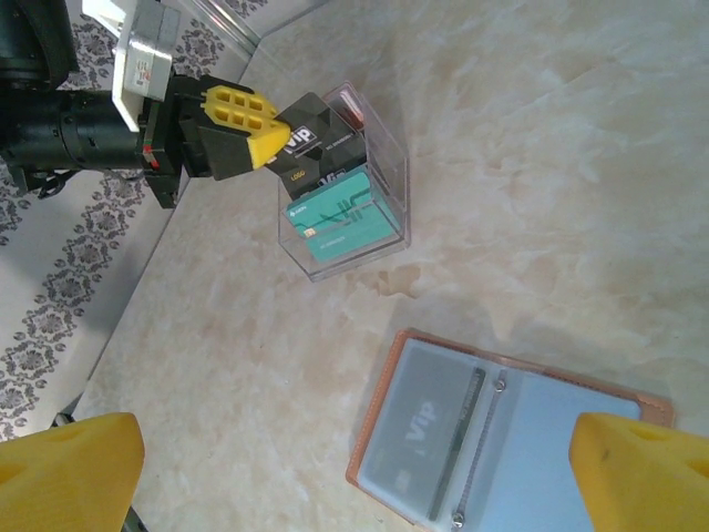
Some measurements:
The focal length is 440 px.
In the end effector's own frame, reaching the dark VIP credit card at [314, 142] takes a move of 1.3 in left, 0.5 in up and 11.3 in forward.
